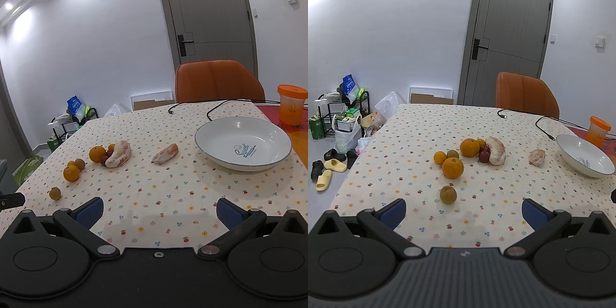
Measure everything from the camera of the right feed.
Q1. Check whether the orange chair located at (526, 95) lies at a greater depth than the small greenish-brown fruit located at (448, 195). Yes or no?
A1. yes

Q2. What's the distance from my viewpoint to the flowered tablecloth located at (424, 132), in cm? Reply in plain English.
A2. 44.6 centimetres or so.

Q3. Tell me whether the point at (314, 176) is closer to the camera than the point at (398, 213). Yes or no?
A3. no

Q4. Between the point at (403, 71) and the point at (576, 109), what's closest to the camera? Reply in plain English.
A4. The point at (576, 109), it seems.

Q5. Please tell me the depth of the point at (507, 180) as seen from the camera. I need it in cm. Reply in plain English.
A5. It's 32.5 centimetres away.

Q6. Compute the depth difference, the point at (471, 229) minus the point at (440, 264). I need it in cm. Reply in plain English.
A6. 17.6 centimetres.

